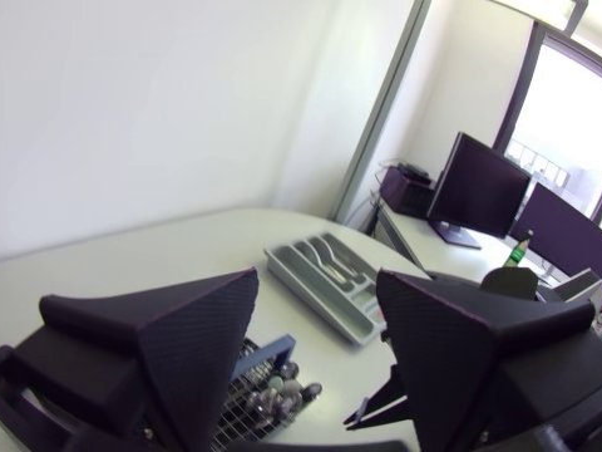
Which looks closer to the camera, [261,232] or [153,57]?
[153,57]

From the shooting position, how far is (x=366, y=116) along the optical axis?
1.38 m

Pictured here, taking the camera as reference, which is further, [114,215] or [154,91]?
[114,215]

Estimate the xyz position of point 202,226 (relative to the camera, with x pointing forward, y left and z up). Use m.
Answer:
(0.848, 0.306, -0.005)

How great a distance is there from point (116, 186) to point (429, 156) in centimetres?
216.6

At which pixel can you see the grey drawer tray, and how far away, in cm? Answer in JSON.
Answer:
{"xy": [348, 313], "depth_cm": 69.6}

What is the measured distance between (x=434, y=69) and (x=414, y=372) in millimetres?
2351

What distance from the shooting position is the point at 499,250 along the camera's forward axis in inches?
60.41

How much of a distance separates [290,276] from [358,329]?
8.52 inches

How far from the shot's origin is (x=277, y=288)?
2.375 ft

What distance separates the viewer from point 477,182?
1226mm

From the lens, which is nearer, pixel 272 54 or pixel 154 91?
pixel 154 91

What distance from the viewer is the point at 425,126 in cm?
206.3

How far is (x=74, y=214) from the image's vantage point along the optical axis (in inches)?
21.77

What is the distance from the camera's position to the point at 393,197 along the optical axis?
1493mm

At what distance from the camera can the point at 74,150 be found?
0.48 metres

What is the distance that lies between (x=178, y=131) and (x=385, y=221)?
118.9cm

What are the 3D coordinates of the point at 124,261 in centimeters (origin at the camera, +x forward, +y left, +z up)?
(60.7, 43.8, -9.6)
